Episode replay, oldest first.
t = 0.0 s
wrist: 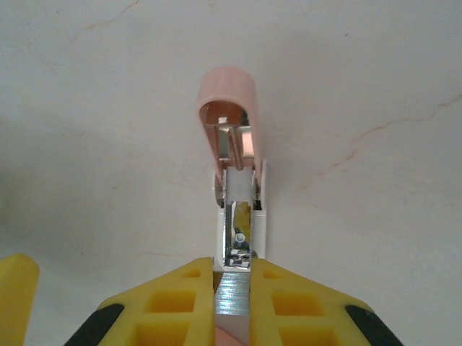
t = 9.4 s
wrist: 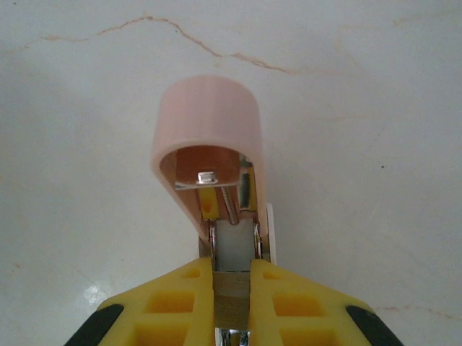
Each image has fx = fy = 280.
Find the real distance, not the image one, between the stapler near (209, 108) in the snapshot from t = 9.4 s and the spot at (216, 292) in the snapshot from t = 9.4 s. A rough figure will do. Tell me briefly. 0.06 m
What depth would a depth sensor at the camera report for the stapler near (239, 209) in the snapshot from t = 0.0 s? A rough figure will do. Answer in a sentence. That's 0.15 m.
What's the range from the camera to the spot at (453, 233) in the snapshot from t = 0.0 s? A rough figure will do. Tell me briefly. Roughly 0.15 m.
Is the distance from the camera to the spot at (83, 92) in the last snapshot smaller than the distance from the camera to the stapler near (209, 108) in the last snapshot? no
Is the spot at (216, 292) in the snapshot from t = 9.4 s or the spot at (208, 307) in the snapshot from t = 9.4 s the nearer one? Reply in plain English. Going with the spot at (208, 307) in the snapshot from t = 9.4 s.
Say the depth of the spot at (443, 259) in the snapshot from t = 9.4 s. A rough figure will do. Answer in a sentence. It's about 0.11 m away.
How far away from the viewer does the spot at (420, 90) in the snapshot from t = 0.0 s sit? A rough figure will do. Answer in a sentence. The depth is 0.15 m.
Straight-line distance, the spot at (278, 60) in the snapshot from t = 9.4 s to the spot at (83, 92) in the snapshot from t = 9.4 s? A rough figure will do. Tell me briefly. About 0.09 m apart.
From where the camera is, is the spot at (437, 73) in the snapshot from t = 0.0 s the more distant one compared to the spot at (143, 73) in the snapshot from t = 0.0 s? no
